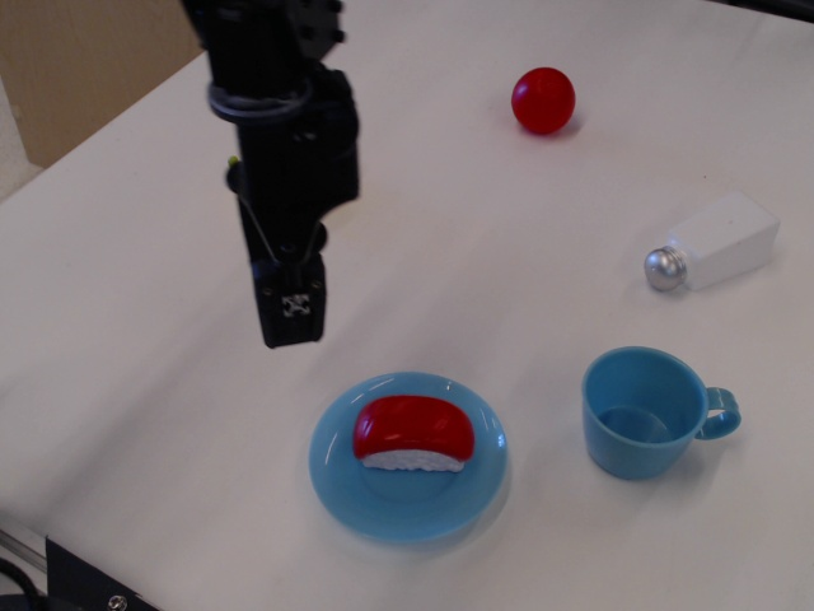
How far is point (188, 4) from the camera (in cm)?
27.5
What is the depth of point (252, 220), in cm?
37.1
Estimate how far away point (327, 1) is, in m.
0.282
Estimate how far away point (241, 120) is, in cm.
28.4
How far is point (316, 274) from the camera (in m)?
0.313
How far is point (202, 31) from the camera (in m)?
0.285
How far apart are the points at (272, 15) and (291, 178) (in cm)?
6.7
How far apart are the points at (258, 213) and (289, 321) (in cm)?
5.2
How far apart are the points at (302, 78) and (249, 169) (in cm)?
4.1
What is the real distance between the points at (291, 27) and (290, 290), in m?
0.099
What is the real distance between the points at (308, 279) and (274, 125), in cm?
6.3
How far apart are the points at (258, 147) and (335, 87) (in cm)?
3.8
